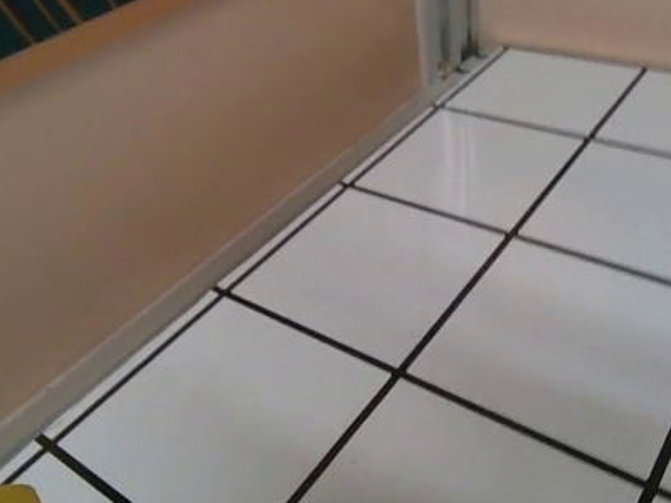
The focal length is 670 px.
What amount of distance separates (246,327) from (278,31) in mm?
193

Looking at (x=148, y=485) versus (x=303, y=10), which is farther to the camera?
(x=303, y=10)

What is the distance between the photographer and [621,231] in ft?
1.019

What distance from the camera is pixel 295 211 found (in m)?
0.365

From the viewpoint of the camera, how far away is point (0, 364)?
1.016ft

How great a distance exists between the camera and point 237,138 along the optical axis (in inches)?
15.40

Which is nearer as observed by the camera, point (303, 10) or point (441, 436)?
point (441, 436)

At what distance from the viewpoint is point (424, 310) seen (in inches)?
11.41

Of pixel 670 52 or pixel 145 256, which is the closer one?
pixel 145 256

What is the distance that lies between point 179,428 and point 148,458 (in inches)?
0.62

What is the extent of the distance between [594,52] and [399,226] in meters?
0.233

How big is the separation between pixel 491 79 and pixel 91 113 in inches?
10.32

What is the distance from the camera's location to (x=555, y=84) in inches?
17.08

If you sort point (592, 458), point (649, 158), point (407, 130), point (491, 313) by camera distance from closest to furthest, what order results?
1. point (592, 458)
2. point (491, 313)
3. point (649, 158)
4. point (407, 130)

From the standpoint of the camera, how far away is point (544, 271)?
0.977ft

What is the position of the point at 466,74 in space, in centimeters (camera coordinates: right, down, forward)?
(9.2, -12.3, 46.4)

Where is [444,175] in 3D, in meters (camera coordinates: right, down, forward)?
(0.061, -0.042, 0.370)

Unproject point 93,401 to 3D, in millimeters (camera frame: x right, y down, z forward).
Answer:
(-100, 62, 278)

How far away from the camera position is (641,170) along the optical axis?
34.7 centimetres

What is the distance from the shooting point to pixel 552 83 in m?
0.437

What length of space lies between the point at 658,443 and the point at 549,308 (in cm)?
7.4

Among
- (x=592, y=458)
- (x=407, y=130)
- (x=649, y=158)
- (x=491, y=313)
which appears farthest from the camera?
(x=407, y=130)

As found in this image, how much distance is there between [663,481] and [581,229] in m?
0.137
